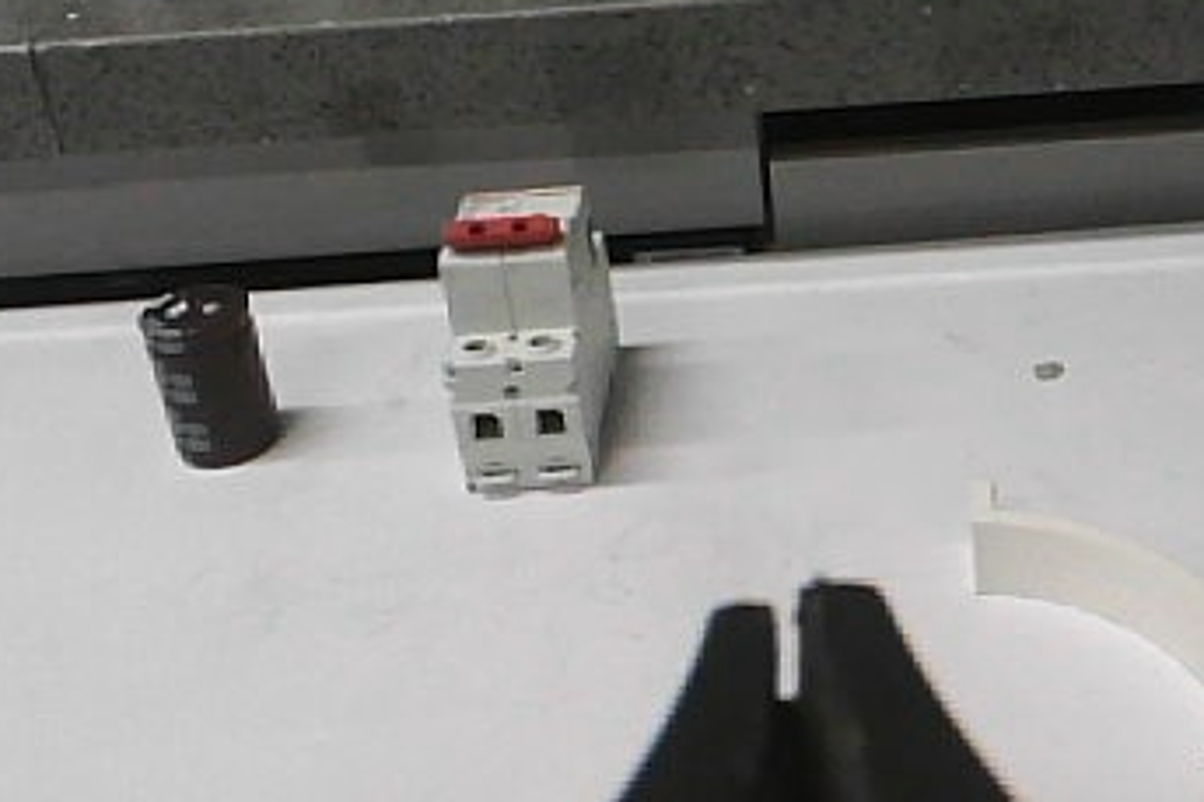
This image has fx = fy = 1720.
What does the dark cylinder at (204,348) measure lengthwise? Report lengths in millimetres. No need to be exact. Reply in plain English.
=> The object referred to as the dark cylinder at (204,348) is roughly 52 mm long.
